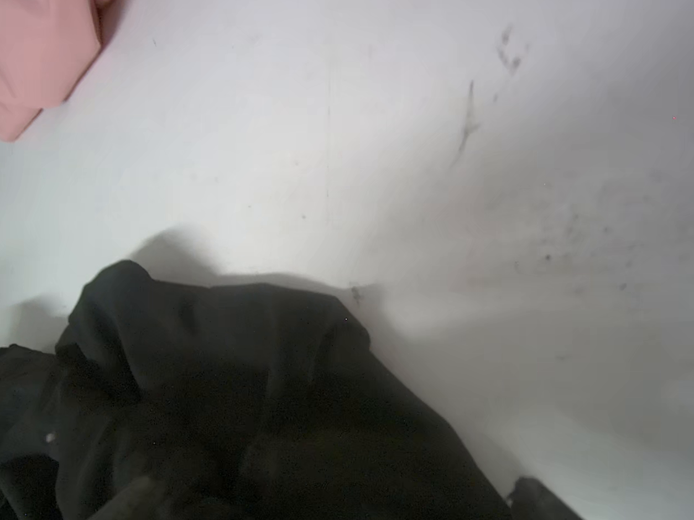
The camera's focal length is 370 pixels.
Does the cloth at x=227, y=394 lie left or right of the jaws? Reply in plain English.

Left for the cloth at x=227, y=394.

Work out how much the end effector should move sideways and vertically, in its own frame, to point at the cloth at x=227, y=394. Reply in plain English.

Shift 0.047 m to the left and 0.034 m down.

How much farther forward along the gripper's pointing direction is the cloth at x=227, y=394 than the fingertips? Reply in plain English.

Something like 0.073 m.

